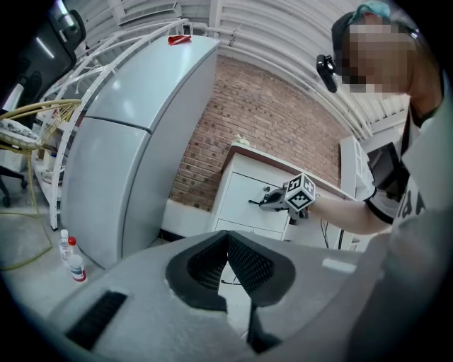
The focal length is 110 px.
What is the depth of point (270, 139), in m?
1.074
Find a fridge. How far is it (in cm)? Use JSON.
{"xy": [137, 127], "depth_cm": 30.4}
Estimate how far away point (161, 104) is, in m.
0.326
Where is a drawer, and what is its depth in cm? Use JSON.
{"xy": [243, 189], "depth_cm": 41.4}
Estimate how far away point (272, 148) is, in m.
1.066
